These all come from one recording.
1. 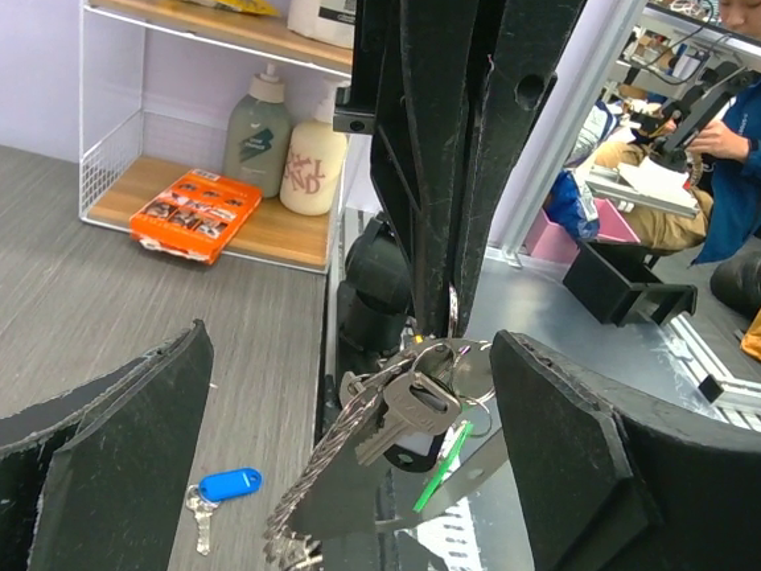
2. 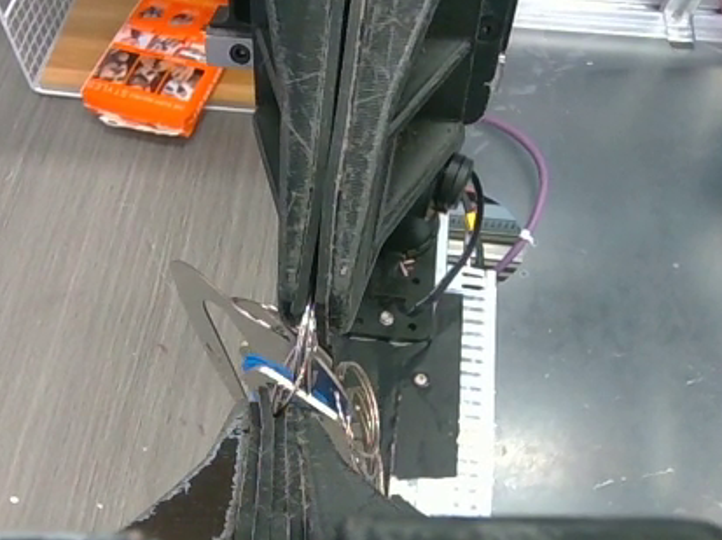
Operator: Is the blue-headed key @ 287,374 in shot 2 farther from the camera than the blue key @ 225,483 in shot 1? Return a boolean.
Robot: false
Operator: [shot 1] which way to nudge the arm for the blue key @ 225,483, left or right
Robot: left
